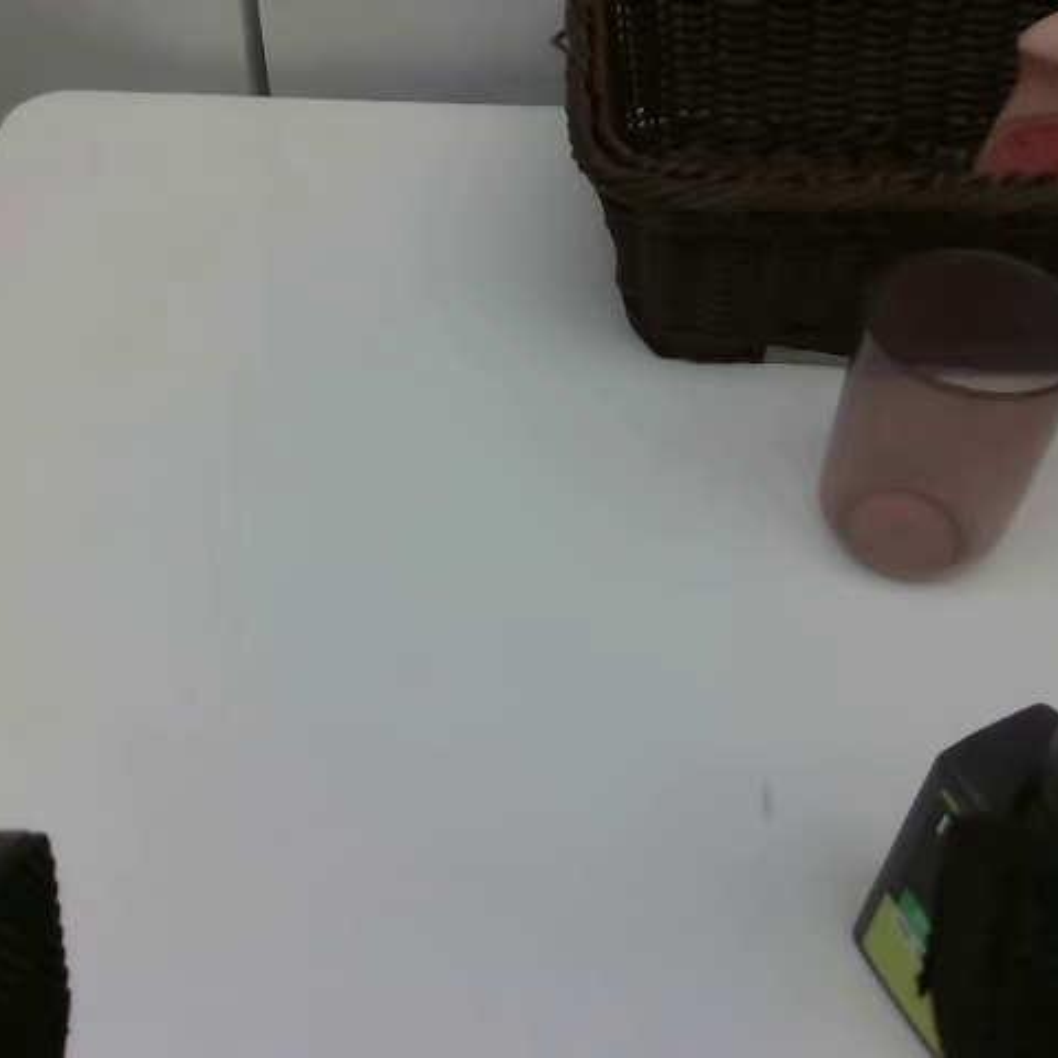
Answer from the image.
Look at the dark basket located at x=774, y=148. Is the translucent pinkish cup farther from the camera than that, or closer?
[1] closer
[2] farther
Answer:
1
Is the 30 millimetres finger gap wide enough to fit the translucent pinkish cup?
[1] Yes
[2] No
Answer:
2
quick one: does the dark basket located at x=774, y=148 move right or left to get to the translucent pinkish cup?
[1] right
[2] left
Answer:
1
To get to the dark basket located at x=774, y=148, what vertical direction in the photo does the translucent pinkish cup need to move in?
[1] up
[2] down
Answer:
1
